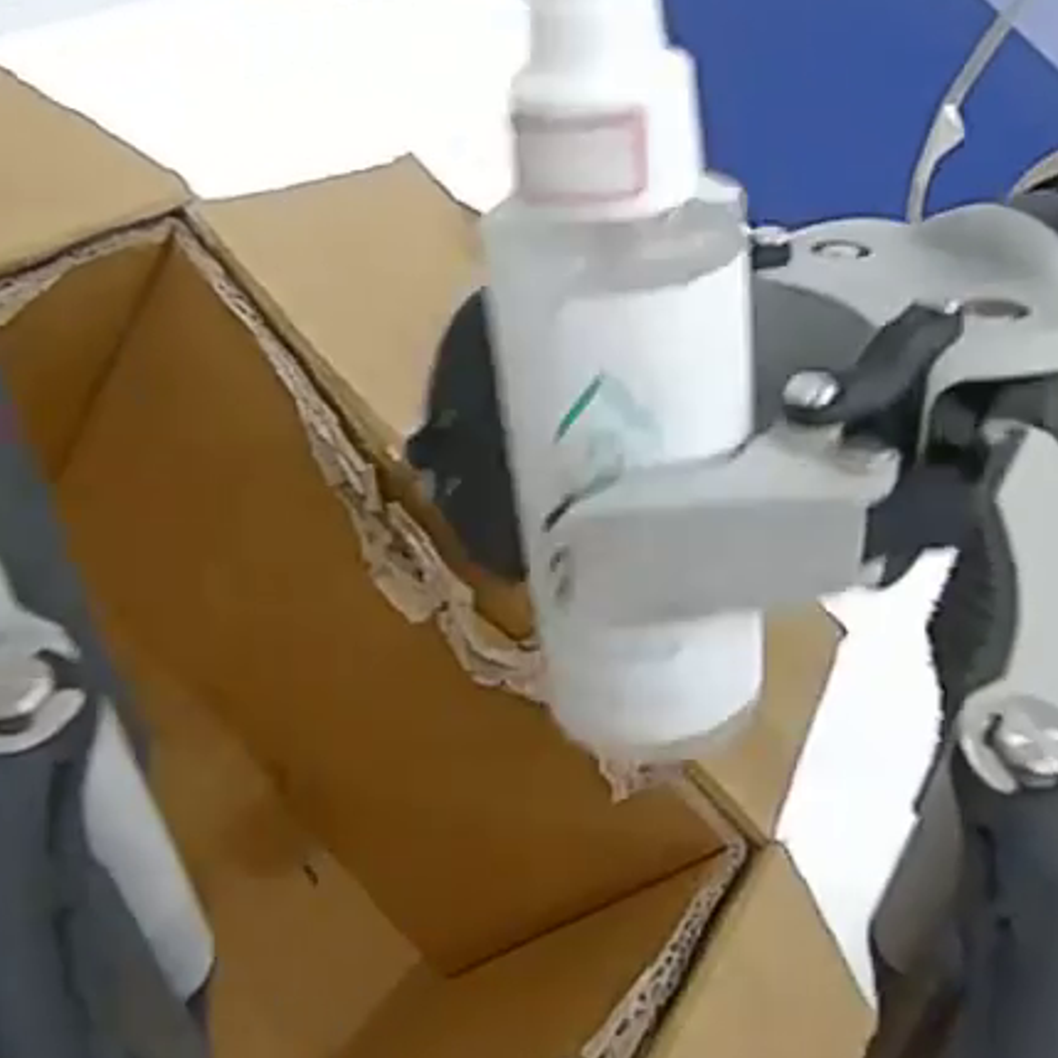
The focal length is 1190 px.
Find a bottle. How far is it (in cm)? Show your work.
Pixel: (620, 299)
Endpoints: (493, 325), (751, 308)
Size in pixels = √((751 - 493)² + (325 - 308)²) = 259 px
True size ≈ 3.7 cm
Distance = focal length · true size / size in pixels = 1190 · 3.7 / 259 = 17.0 cm
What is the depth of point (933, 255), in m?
0.231
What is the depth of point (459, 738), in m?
0.348
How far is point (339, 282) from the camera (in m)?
0.346
